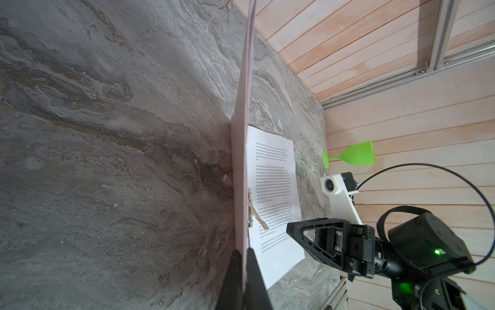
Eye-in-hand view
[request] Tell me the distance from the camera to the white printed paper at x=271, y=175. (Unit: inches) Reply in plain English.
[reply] Somewhere near 16.2 inches.
